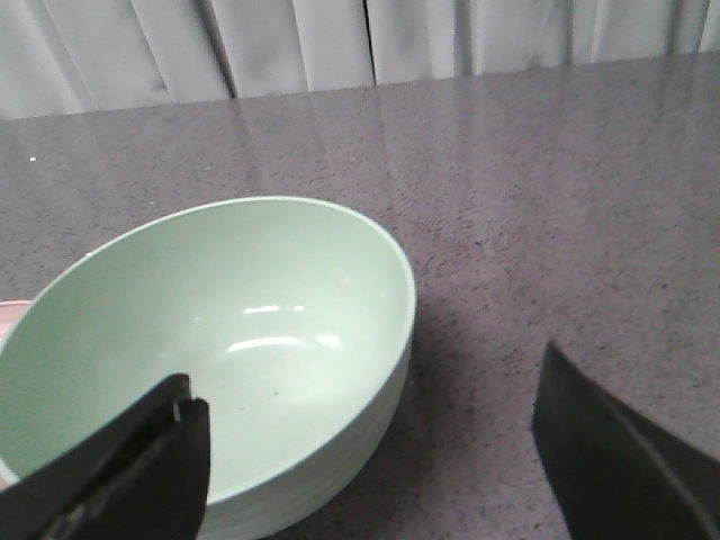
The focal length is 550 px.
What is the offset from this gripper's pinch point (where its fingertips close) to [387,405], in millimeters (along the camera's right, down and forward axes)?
(10, 30, 114)

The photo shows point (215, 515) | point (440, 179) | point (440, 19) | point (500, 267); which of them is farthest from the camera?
point (440, 19)

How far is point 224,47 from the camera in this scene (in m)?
0.710

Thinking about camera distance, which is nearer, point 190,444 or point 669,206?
point 190,444

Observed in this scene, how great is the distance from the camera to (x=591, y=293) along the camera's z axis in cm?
37.0

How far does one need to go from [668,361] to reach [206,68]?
2.067 ft

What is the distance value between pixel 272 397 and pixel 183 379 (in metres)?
0.231

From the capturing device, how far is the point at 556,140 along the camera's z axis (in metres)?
0.540

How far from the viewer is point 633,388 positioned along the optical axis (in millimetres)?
307

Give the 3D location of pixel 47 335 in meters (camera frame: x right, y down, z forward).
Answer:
(-0.159, 0.041, 0.288)

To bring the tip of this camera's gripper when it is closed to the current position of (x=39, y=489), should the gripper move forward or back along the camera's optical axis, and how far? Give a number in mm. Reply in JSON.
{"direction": "back", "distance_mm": 43}

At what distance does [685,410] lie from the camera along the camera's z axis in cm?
29.2

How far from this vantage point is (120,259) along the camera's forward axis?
1.060 feet

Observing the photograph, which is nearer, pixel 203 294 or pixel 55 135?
pixel 203 294

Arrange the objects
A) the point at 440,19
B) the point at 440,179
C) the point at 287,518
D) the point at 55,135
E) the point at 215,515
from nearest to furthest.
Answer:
the point at 215,515, the point at 287,518, the point at 440,179, the point at 440,19, the point at 55,135

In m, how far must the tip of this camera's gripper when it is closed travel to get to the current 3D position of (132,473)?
0.049

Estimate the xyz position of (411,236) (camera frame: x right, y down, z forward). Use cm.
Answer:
(4.5, -1.6, 45.0)

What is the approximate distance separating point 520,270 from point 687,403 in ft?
0.445

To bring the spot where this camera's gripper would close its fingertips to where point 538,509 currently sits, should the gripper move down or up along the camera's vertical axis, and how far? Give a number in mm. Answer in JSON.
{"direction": "down", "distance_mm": 87}

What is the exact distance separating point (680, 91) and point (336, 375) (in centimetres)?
49.5

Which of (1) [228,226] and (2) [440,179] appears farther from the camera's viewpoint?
(2) [440,179]

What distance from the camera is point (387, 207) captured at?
489 millimetres

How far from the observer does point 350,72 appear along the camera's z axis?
71.1 cm

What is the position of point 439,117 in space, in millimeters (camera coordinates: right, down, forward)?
(93, -156, 620)

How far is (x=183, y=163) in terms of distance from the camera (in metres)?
0.619

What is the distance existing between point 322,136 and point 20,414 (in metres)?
0.441

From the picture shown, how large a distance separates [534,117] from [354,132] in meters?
0.193
